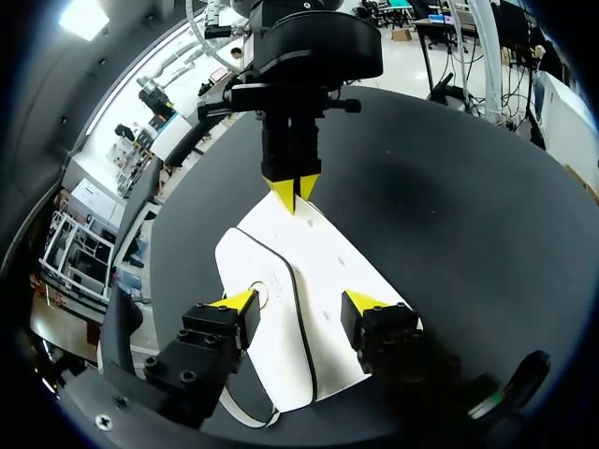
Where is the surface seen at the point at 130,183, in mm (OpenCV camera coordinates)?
(-4260, -979, 3585)

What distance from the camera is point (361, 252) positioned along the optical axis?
194 millimetres

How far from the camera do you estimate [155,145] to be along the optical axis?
106.5 cm

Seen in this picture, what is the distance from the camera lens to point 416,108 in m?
0.245

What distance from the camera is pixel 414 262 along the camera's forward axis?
0.530ft

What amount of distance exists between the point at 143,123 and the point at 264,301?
17.327ft

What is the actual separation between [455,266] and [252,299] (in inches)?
6.85

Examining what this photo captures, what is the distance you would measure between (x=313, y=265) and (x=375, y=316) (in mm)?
84

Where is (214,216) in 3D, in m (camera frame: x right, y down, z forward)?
(-0.166, -0.012, 0.366)

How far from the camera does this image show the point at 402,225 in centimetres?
18.4

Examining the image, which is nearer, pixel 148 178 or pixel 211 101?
pixel 211 101

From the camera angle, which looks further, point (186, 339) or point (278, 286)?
point (278, 286)

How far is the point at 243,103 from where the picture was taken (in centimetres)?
11.8

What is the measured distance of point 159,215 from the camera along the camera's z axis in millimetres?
596

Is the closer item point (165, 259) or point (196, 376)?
point (196, 376)

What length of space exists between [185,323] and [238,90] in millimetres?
142

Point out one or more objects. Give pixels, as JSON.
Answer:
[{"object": "bag", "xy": [301, 266]}]

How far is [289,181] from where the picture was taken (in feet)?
0.566
